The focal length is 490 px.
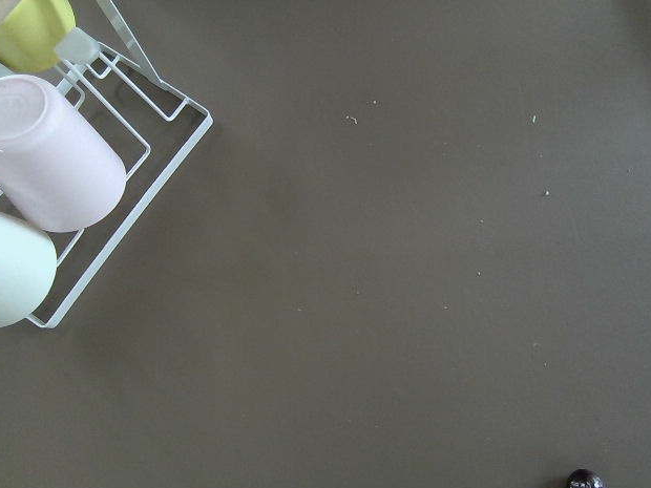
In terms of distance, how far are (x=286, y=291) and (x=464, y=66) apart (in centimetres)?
26.7

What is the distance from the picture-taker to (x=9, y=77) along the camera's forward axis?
0.279 m

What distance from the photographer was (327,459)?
0.381 metres

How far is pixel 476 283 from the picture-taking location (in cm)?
41.3

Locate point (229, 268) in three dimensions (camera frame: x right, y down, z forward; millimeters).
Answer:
(-81, 20, 413)

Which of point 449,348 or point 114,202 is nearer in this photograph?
point 114,202

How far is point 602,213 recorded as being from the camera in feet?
1.408

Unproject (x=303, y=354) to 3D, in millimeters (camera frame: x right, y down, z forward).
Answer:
(-18, 90, 398)

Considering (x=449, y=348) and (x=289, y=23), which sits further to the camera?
(x=289, y=23)

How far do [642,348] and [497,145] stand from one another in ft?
0.690

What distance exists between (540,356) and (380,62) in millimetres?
296

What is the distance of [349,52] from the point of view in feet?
1.505

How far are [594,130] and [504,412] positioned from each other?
26.6cm

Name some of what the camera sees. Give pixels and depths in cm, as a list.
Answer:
- cup rack (131, 219): 41.4 cm

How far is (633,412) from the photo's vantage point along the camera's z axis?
393mm

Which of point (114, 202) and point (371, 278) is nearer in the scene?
point (114, 202)

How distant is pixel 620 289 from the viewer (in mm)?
415

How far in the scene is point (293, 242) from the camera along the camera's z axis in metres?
0.418
